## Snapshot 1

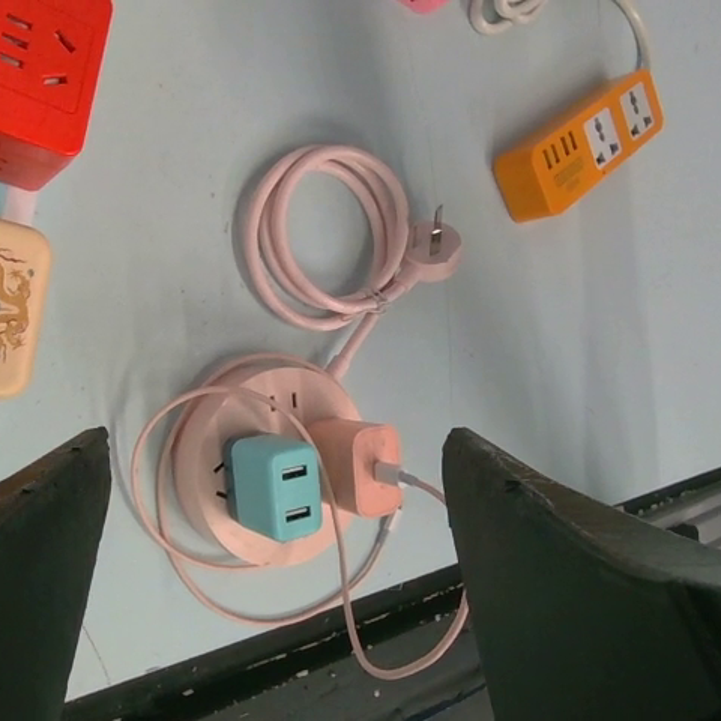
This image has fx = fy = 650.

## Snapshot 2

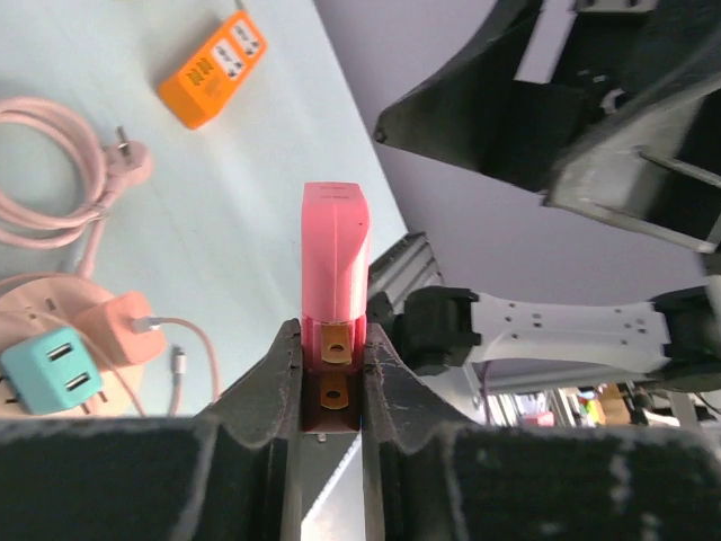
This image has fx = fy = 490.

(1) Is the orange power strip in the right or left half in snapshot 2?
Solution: left
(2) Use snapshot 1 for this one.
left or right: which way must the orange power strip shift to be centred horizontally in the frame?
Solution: left
